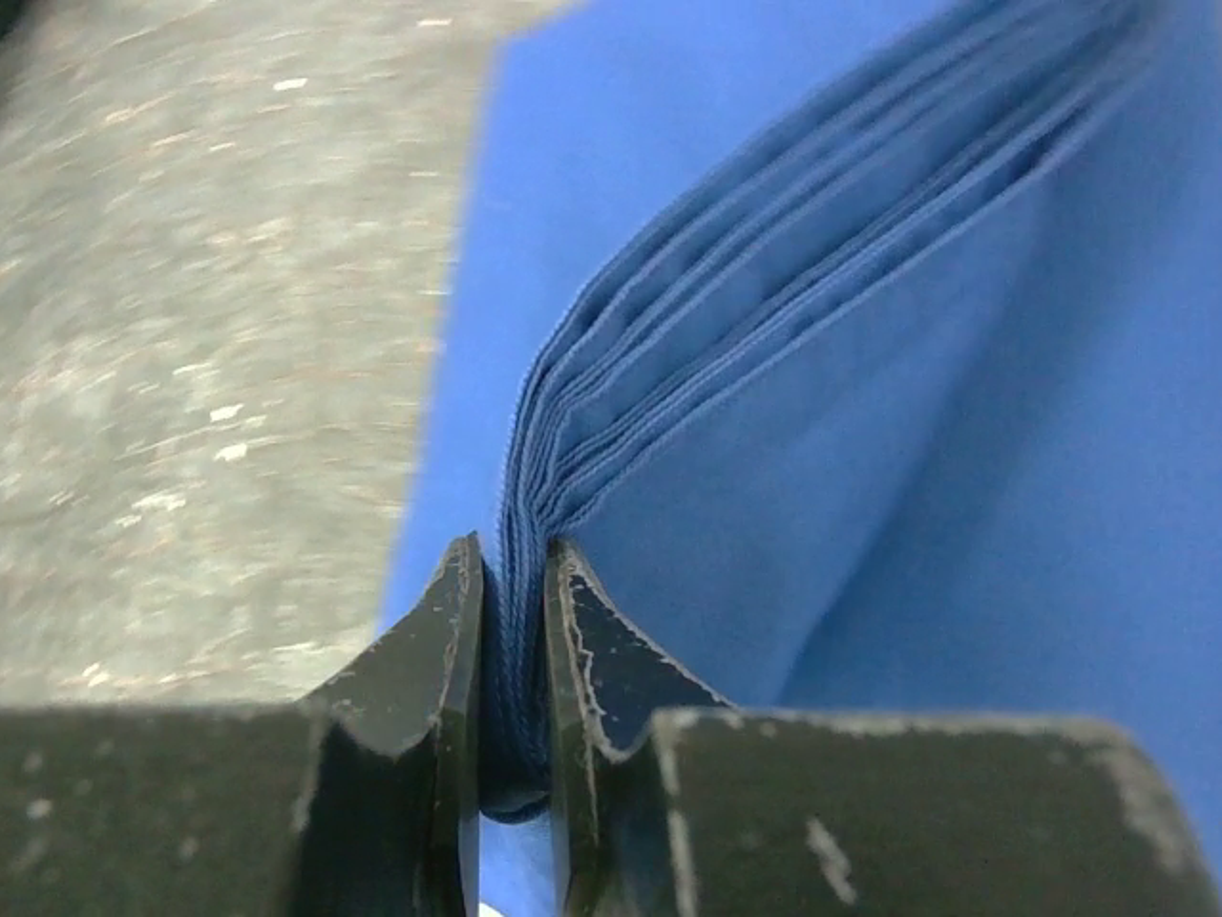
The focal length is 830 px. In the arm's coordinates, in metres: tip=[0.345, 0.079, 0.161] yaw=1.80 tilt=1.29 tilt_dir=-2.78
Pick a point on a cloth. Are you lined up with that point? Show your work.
Cloth: pixel (984, 495)
Where the gripper would land if it went straight down: (708, 657)
Offset right in the image ≈ 0.088 m
Offset up in the image ≈ 0.037 m
Image right, in the arm's axes = (cos(yaw), sin(yaw)) = (cos(1.80), sin(1.80)) = (-0.227, 0.974)
Image up, in the arm's axes = (-sin(yaw), cos(yaw)) = (-0.974, -0.227)
Move = offset right × image right + offset up × image up = 0.088 × (-0.227, 0.974) + 0.037 × (-0.974, -0.227) = (-0.056, 0.077) m
New position = tip + move = (0.345, 0.079) + (-0.056, 0.077) = (0.289, 0.156) m
Distance to move = √((-0.056)² + 0.077²) = 0.095 m
Lined up (within 0.02 m)? 0.095 ≥ 0.02, so no
